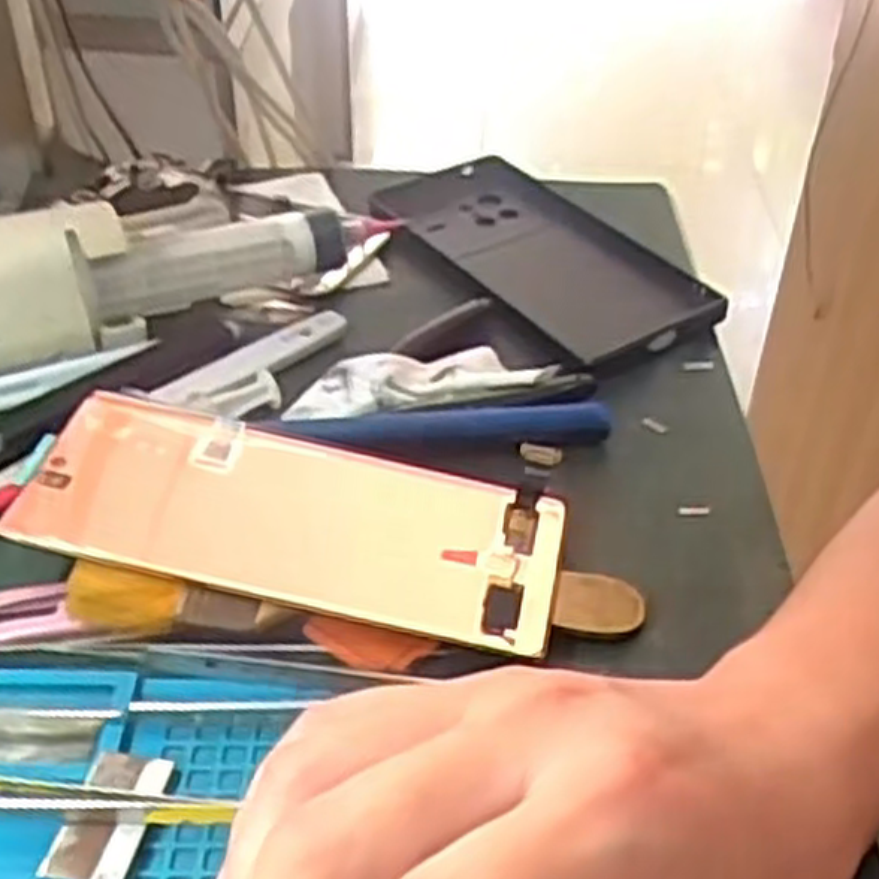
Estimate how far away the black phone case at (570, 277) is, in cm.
49.2
